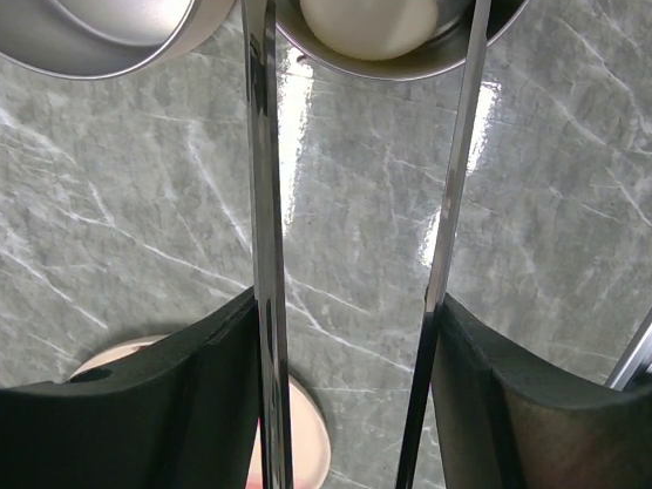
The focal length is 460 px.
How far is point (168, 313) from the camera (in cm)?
31.3
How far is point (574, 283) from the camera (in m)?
0.300
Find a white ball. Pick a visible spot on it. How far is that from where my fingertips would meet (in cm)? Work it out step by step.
Where the fingertips would meet: pixel (350, 294), depth ≈ 14.9 cm
White ball: pixel (368, 5), depth ≈ 18.3 cm
Ahead = object depth − fingertip depth = 18.3 − 14.9 = 3.4 cm
Right of the fingertips ≈ 0.6 cm
Down from the fingertips ≈ -11.2 cm
Distance = √(ahead² + right² + down²) = √(3.4² + 0.6² + (-11.2)²) = 11.7 cm
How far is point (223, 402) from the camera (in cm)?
9.7
